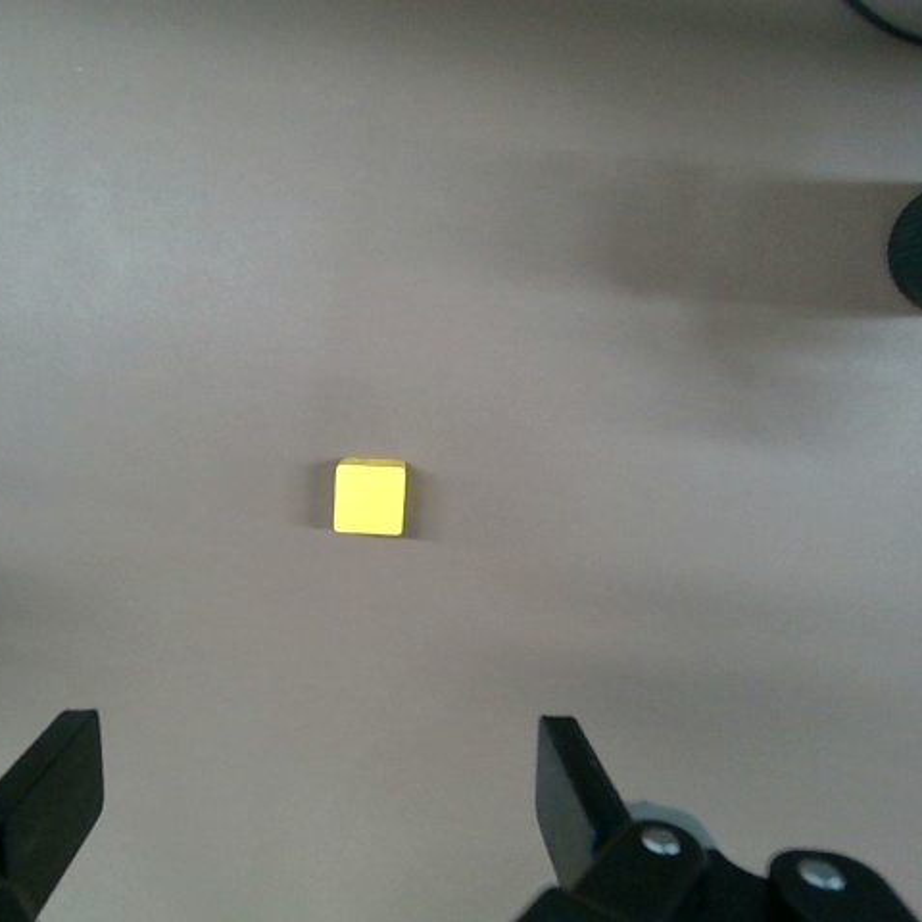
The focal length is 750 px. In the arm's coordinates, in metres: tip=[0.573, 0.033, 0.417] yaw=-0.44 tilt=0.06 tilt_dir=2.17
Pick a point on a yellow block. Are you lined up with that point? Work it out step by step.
Yellow block: at (367, 498)
Going straight down, the gripper lands at: (382, 502)
Error right in the picture ≈ -0.010 m
Error up in the picture ≈ 0.003 m
Picture right, in the arm's axes = (cos(yaw), sin(yaw)) = (cos(-0.44), sin(-0.44)) = (0.905, -0.426)
Picture up, in the arm's axes = (-sin(yaw), cos(yaw)) = (0.426, 0.905)
Move = error right * picture right + error up * picture up = -0.010 * (0.905, -0.426) + 0.003 * (0.426, 0.905) = (-0.008, 0.007) m
Goal = tip + move = (0.573, 0.033) + (-0.008, 0.007) = (0.565, 0.040) m
Length of the move = sqrt((-0.008)^2 + 0.007^2) = 0.011 m
Lined up (within 0.02 m)? 0.011 < 0.02, so yes
